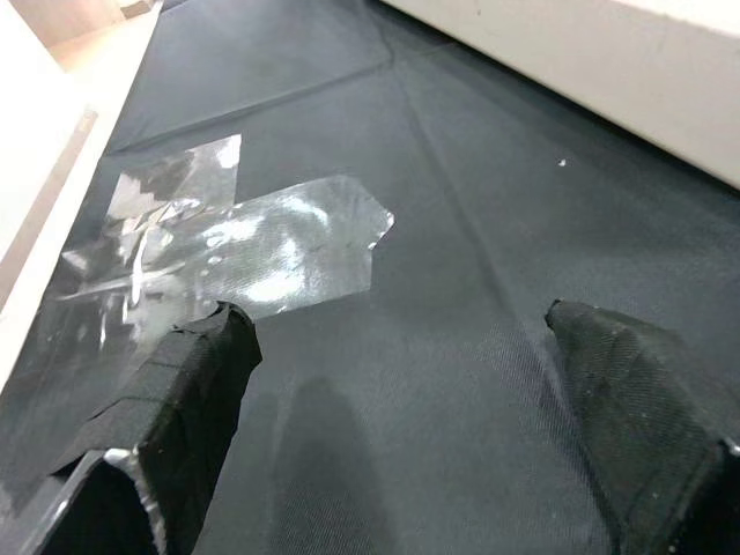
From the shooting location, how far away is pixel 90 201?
0.22m

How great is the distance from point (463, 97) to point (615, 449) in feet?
0.52

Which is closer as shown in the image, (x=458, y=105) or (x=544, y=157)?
(x=544, y=157)

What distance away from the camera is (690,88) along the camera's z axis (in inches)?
5.09

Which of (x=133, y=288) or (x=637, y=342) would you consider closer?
(x=637, y=342)

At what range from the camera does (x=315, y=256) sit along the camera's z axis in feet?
0.52

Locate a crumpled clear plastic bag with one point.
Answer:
(231, 243)

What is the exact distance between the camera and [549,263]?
13.4cm

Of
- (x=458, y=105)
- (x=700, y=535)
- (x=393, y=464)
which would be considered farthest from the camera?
(x=458, y=105)

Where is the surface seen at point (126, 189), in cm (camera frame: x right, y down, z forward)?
(-11.3, -4.1, 21.6)

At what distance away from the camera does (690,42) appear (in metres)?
0.12

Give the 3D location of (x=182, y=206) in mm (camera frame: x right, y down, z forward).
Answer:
(-79, -30, 195)

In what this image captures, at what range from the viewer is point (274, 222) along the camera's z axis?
0.17m

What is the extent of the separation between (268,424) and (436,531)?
0.163 feet

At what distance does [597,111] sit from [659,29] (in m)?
0.04

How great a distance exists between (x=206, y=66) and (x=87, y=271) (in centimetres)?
16.0

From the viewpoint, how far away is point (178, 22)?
34.3 centimetres

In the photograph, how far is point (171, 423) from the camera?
65 mm
